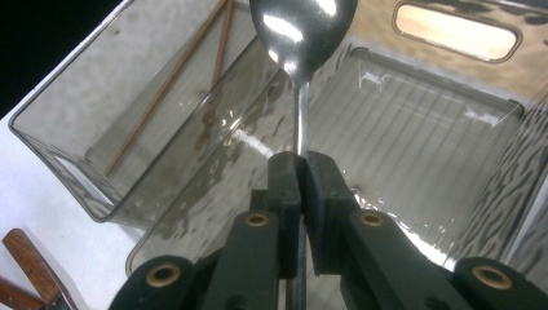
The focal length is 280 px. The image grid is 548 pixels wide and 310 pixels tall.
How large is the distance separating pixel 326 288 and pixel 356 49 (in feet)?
0.708

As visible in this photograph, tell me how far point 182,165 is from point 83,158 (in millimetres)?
162

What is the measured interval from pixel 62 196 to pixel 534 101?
0.431 meters

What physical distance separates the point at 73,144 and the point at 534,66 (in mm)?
400

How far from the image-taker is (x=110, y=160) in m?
0.292

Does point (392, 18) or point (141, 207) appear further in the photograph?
point (392, 18)

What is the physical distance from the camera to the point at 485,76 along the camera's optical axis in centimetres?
22.1

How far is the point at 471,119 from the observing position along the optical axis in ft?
0.731

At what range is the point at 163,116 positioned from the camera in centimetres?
29.8

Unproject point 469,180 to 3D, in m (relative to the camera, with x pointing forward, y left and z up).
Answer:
(0.206, -0.146, -0.018)

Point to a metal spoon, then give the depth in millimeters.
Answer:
(301, 25), 88 millimeters

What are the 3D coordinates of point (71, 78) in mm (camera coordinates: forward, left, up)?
(261, 188, 73)

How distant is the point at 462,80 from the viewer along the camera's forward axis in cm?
23.5

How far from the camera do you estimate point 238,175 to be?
0.710 ft

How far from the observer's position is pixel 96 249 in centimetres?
25.6

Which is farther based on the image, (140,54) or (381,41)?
(140,54)

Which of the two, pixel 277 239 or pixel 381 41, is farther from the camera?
pixel 381 41

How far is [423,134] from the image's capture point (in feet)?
0.744
